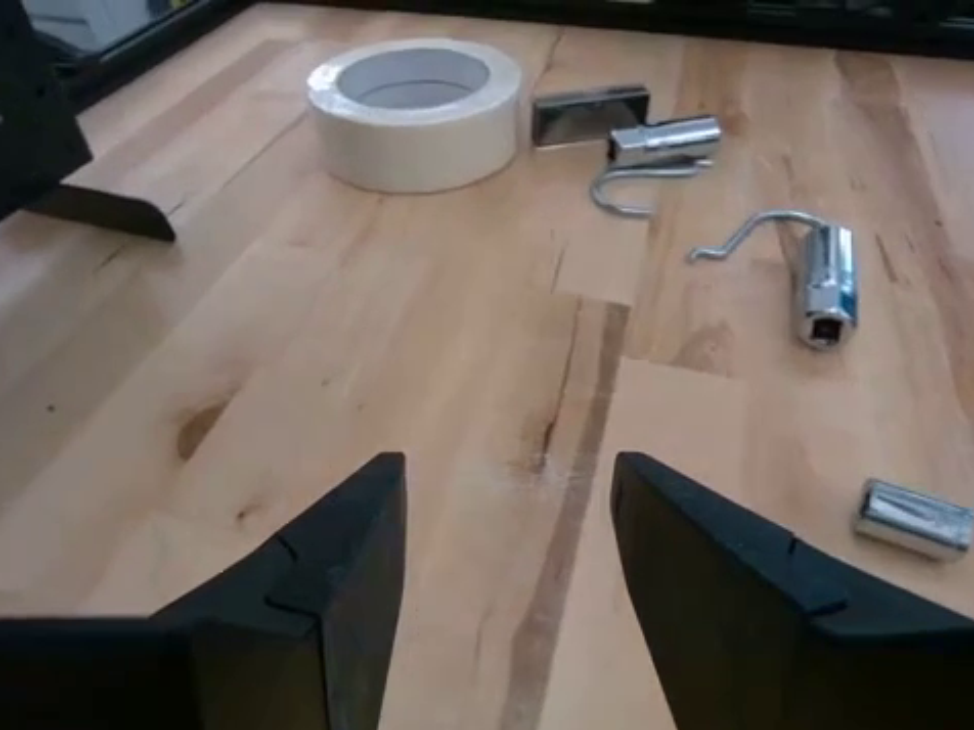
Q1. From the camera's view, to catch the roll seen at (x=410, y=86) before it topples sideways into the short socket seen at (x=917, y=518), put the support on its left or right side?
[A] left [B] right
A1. [B]

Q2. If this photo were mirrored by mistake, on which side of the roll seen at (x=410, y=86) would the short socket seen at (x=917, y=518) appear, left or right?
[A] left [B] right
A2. [A]

